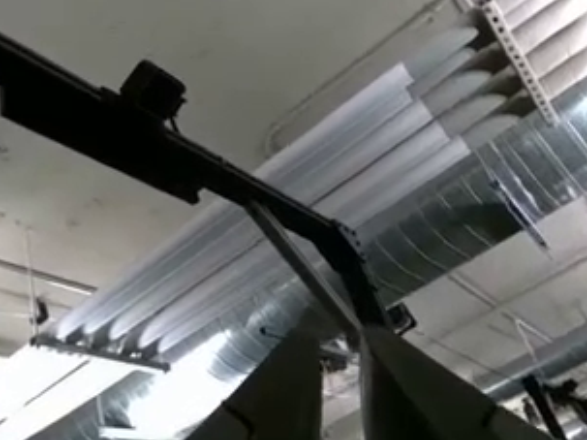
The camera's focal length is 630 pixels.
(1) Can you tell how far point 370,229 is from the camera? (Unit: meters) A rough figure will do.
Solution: Point 370,229 sits about 2.81 meters away.
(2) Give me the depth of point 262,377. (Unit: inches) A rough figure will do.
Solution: 3 inches from the camera.
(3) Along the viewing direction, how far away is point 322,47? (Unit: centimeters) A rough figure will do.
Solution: Somewhere near 240 centimeters.
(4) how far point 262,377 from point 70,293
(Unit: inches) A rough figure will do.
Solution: 132 inches or so.
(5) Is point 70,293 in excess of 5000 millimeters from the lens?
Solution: No
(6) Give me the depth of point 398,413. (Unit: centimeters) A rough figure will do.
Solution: The camera is 8 centimeters from point 398,413.
